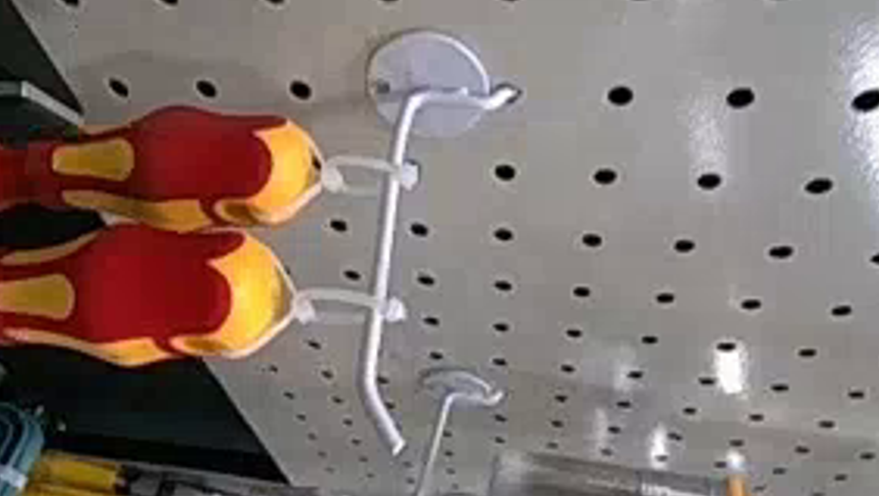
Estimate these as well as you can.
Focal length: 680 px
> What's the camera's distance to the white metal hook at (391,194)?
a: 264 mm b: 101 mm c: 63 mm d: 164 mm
d
